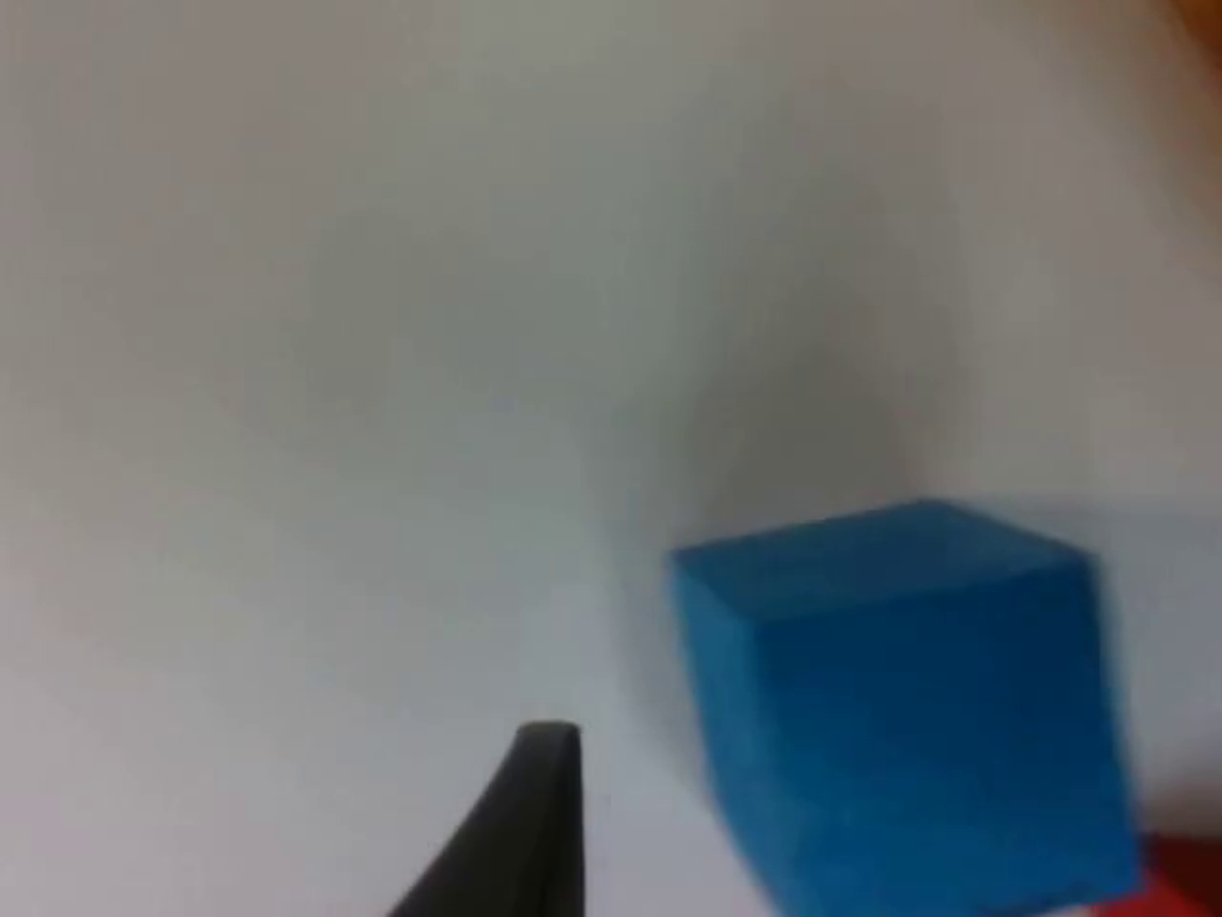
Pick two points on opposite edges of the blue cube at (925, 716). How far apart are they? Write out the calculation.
Real size ≈ 6.3 cm
Opposite edges: (708, 754), (1107, 685)
Size in the image = √((1107 − 708)² + (754 − 685)²) = 405 px
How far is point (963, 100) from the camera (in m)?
0.199
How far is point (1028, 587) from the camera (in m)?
0.158
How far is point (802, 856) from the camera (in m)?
0.158
